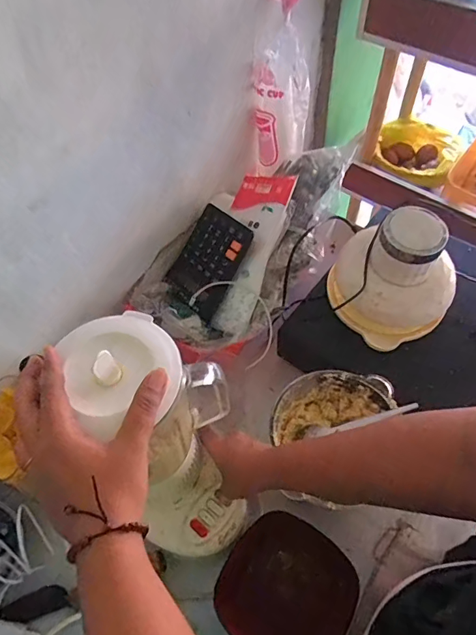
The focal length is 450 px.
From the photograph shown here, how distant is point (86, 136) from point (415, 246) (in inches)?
16.68

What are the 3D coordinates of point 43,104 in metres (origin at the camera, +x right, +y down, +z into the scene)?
(-0.195, -0.214, 0.449)

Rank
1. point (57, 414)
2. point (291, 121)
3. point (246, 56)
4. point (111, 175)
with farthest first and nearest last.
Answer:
point (291, 121), point (246, 56), point (111, 175), point (57, 414)

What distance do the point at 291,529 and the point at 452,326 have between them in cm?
37.6

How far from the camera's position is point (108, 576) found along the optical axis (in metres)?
0.280

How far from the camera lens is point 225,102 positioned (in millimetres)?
694

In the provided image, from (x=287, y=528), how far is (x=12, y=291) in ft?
1.444

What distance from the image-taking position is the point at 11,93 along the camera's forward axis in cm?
41.9

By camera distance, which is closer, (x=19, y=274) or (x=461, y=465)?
(x=461, y=465)

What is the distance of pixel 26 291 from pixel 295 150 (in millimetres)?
505

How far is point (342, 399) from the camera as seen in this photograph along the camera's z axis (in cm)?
65.3

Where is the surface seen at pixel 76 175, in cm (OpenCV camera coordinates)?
(-19.1, -16.8, 53.1)

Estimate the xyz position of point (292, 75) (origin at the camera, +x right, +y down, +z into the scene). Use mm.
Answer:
(83, -370, 678)

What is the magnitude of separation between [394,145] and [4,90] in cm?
83.3

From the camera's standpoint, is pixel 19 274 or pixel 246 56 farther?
pixel 246 56

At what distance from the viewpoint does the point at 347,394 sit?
25.82 inches

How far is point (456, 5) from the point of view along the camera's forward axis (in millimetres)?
632

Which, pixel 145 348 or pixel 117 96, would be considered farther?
pixel 117 96

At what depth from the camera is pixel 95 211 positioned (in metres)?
0.592

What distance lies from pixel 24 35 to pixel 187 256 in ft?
1.316

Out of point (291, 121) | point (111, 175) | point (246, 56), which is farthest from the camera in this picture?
point (291, 121)

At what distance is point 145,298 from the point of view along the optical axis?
0.706 m

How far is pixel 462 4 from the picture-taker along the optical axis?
62.9 cm
